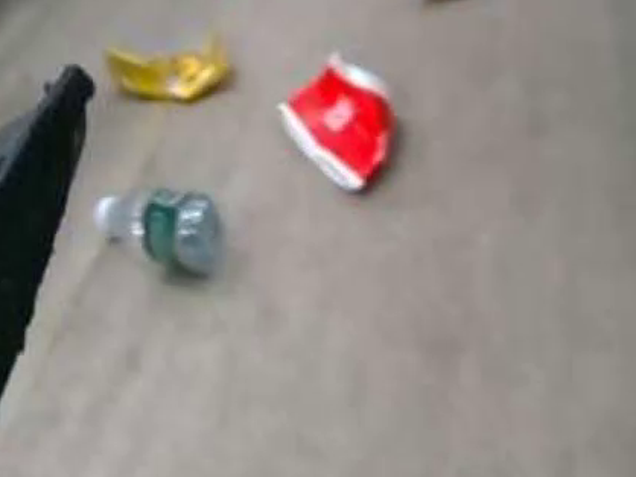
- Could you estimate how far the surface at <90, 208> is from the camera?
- The surface at <90, 208> appears at a camera distance of 34.4 inches.
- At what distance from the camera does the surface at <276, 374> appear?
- The distance from the camera to the surface at <276, 374> is 25.6 inches.
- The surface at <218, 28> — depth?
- The surface at <218, 28> appears at a camera distance of 43.8 inches.
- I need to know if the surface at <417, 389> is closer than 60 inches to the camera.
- Yep
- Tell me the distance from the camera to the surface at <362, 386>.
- From the viewpoint of this photo, the surface at <362, 386> is 24.5 inches away.
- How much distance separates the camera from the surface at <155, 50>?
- The distance between the lens and the surface at <155, 50> is 43.4 inches.
